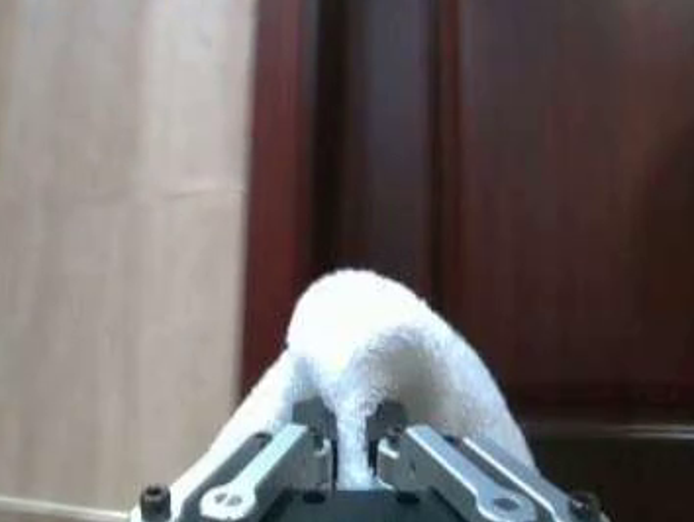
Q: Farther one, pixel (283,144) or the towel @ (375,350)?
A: Pixel (283,144) is more distant.
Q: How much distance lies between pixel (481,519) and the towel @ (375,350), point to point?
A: Roughly 8.1 cm in a straight line.
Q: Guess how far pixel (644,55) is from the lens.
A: That's 74.7 cm.
